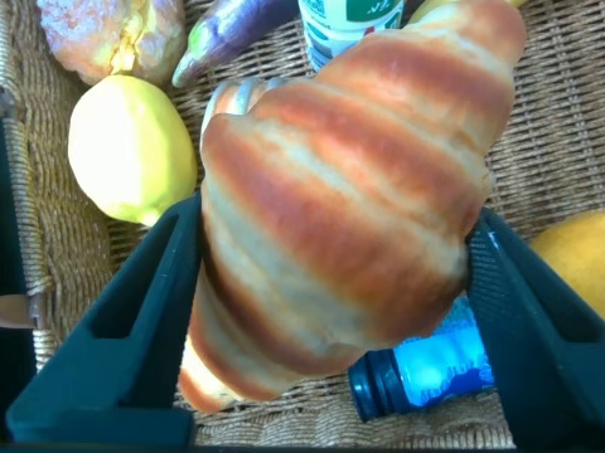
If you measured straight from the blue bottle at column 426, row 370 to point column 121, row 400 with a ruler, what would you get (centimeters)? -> 14.7 cm
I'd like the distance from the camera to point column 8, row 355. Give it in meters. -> 0.267 m
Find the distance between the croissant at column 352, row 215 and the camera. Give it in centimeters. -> 8.9 cm
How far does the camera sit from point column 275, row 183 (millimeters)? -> 91 mm
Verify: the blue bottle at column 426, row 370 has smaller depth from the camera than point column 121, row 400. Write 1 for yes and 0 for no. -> 0
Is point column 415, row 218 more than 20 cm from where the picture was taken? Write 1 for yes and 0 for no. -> 0
